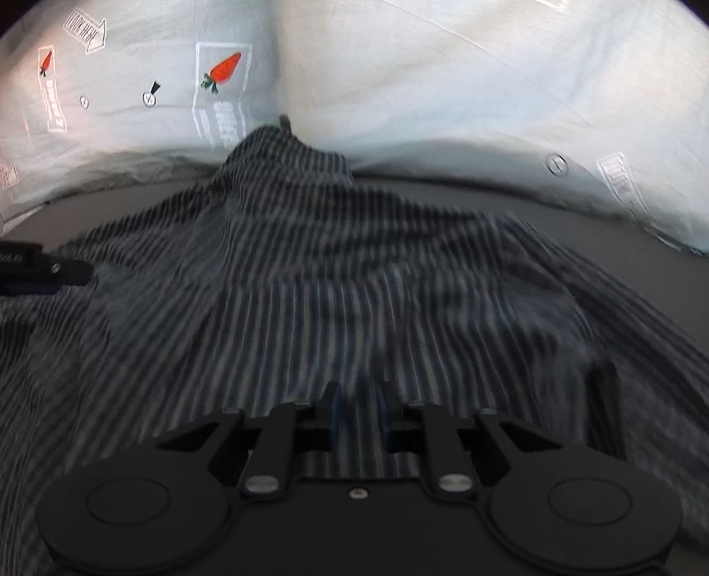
[INFO] which nearer the spot at pixel (442, 433) vs the spot at pixel (428, 280): spot at pixel (442, 433)
[INFO] camera range to the spot at pixel (499, 141) (cm): 34.2
[INFO] d(the spot at pixel (454, 156), the spot at pixel (342, 215)) (cm): 18.4
[INFO] estimated depth of the spot at pixel (233, 379) (cm): 17.2
[INFO] distance from camera to the spot at pixel (342, 215) (cm): 29.0
